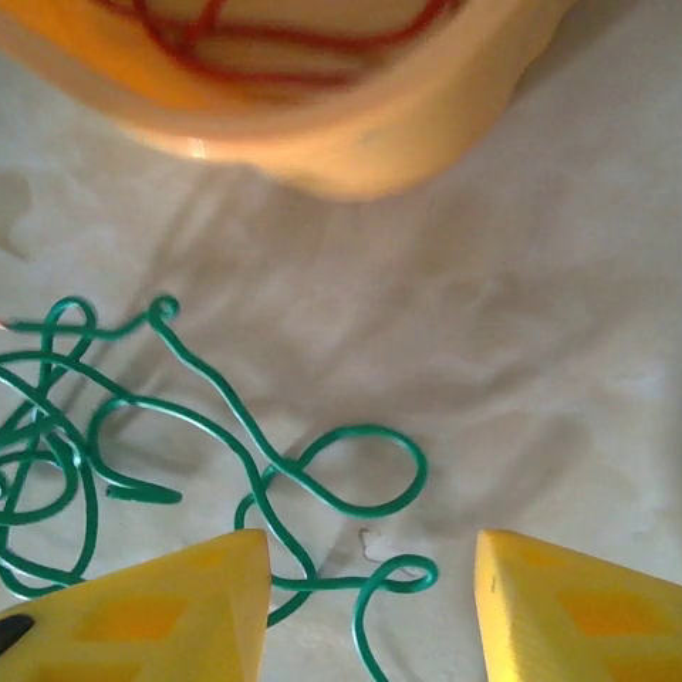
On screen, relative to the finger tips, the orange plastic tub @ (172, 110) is higher.
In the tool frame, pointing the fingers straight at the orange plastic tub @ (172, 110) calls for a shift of 3.0 centimetres to the left and 6.8 centimetres up.
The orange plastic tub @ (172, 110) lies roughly 7.8 centimetres from the fingertips.
